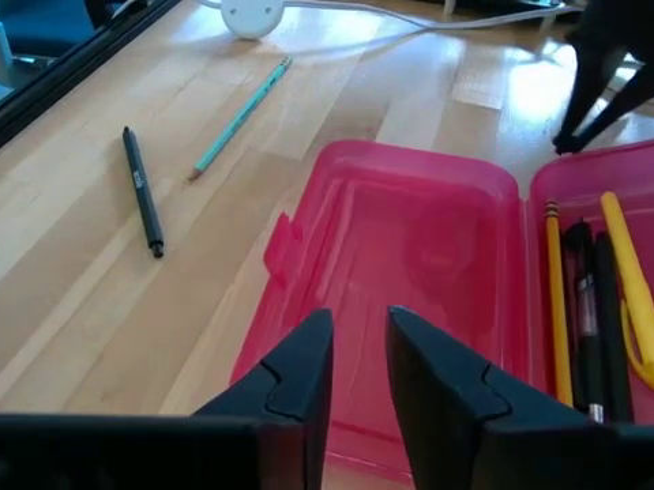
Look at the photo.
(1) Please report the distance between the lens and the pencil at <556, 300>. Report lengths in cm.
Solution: 26.7 cm
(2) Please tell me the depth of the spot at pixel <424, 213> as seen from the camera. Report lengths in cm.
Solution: 32.0 cm
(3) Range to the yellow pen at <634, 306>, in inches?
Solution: 10.2 in
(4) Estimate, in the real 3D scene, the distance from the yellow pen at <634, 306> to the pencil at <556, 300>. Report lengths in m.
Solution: 0.040 m
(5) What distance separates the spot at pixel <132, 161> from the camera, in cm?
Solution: 33.4 cm
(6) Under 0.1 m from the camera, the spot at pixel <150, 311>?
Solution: no
